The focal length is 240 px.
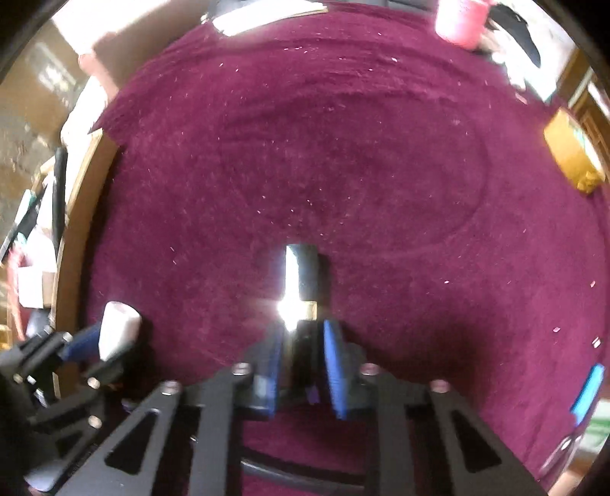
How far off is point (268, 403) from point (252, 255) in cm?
9.7

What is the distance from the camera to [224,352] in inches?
5.25

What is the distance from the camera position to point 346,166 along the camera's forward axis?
0.502ft

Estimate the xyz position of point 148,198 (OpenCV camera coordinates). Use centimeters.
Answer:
(-13.5, -5.6, 17.0)

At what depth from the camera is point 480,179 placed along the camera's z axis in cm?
13.9

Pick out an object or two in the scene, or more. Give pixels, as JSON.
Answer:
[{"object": "gold band", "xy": [310, 310]}]

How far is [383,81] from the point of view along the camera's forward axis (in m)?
0.172

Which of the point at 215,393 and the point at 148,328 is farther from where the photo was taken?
the point at 148,328

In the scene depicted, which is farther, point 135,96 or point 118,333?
point 135,96

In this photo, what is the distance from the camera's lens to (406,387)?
69 millimetres

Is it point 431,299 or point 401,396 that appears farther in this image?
point 431,299

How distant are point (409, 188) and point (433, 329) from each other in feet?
0.310

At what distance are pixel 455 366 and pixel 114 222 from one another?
30.2 cm

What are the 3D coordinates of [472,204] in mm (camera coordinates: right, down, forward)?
(127, -43, 136)

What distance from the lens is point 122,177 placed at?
0.605ft

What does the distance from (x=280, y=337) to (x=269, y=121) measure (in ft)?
0.556

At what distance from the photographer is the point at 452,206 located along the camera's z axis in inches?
5.43

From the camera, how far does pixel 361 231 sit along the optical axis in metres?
0.141
